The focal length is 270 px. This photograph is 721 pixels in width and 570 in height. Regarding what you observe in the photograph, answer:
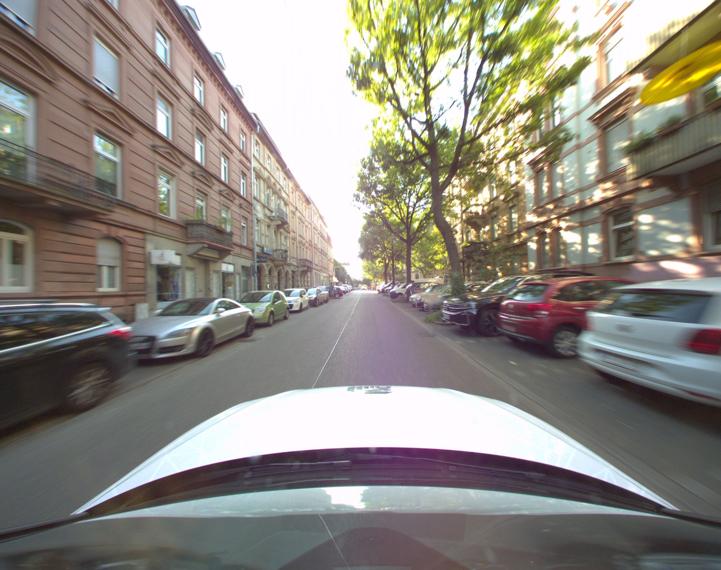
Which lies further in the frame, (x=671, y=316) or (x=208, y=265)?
(x=208, y=265)

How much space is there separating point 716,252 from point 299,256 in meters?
35.1

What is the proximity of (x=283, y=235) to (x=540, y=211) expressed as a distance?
81.5 feet

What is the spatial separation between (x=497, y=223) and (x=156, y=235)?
22.5 m

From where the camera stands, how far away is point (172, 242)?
1306cm

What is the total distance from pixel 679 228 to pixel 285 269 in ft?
97.5

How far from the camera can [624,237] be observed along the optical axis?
13.1m

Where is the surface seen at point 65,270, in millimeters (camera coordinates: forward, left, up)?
(8398, 9331, 400)

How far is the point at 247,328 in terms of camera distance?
874 centimetres

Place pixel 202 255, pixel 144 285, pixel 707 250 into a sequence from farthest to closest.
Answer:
pixel 202 255 > pixel 144 285 > pixel 707 250

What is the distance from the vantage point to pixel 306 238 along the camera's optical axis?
43.3 metres

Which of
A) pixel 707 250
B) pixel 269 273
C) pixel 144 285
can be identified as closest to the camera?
pixel 707 250

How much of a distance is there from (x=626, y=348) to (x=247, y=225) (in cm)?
2289

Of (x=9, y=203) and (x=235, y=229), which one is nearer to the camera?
(x=9, y=203)

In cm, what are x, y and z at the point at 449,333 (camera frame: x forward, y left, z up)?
(809, -253, -148)

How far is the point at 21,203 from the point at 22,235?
1120mm

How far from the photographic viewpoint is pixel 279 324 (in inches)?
448

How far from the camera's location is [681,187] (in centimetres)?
904

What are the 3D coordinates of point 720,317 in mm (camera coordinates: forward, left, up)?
(2666, -3510, -337)

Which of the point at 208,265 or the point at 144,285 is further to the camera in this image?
the point at 208,265

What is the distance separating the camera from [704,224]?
860 cm

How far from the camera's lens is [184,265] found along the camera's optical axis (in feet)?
45.4

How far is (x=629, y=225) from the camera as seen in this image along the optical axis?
36.9ft
